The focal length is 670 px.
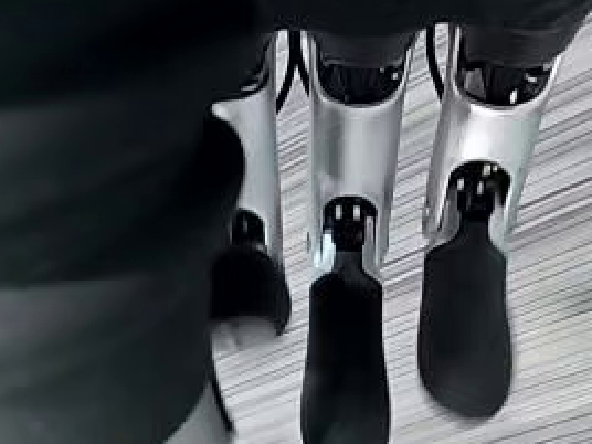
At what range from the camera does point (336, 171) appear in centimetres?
13.9

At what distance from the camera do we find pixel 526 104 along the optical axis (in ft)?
0.41

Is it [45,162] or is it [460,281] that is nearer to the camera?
[45,162]

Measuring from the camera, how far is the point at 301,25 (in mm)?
87

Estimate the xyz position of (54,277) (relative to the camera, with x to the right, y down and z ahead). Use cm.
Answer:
(-2.0, 0.5, 5.5)

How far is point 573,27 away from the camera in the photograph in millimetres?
108

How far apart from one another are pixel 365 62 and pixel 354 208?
3.3cm

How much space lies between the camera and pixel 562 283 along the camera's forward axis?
0.58 m

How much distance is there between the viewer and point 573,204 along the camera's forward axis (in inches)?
22.91

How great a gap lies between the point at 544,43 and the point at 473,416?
64 mm

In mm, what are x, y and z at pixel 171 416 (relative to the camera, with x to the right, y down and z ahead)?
(-13, 20, 68)

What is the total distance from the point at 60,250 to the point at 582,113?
23.98 inches

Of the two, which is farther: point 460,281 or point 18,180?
point 460,281

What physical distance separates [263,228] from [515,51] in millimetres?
61

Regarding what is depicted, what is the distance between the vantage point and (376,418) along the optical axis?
0.424 ft

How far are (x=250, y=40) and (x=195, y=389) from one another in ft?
0.12

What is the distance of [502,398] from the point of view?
121 mm

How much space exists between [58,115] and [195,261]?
22 mm

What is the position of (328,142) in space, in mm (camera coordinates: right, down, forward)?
(7, -15, 135)

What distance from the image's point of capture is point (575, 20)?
0.10 metres
